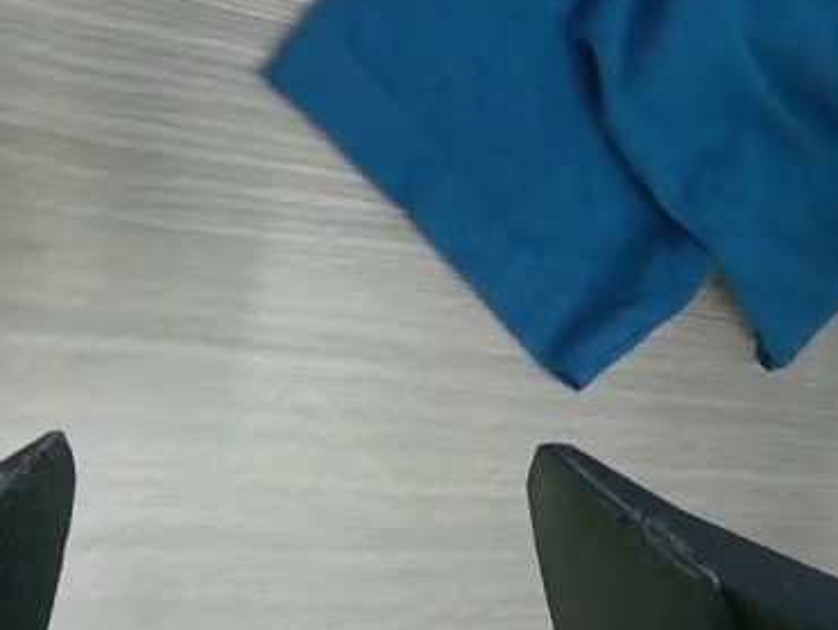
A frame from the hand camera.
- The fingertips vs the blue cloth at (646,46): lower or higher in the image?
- The fingertips are lower in the image.
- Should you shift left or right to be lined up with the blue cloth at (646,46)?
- Should be right.
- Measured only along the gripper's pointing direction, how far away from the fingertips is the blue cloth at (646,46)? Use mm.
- Estimated 172 millimetres.
